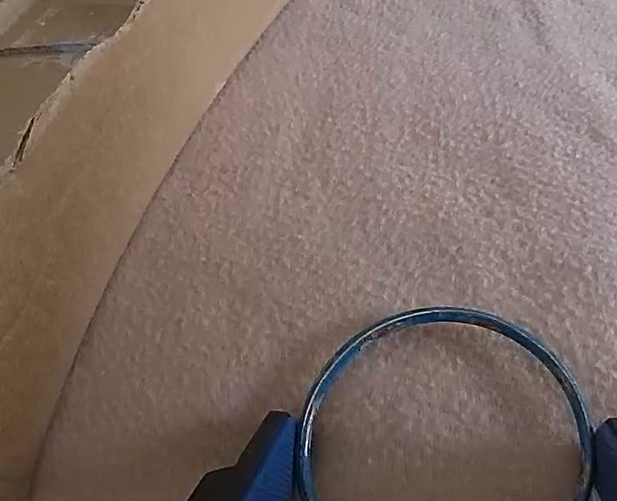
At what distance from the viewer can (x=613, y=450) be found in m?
0.087

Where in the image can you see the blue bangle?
[446, 453]

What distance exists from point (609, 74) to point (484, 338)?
133 millimetres

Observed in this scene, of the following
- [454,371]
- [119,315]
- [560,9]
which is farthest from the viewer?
[560,9]

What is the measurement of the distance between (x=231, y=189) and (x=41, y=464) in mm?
98

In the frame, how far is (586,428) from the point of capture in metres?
0.104

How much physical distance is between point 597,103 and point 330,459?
153 mm

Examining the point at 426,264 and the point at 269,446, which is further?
the point at 426,264

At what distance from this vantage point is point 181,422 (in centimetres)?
12.3

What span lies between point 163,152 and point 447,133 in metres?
0.091

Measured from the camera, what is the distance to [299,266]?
0.142 m

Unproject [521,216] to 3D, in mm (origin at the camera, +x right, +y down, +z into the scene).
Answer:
(61, -11, 142)

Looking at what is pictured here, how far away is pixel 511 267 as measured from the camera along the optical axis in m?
0.133

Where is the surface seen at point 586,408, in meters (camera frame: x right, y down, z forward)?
(0.065, 0.038, 0.108)

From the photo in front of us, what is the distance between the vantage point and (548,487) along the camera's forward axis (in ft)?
0.332

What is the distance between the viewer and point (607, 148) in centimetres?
15.3

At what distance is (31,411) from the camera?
11.5 cm

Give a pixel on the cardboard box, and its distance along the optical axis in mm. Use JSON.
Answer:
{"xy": [18, 162], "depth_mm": 90}

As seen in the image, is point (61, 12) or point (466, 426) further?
point (61, 12)
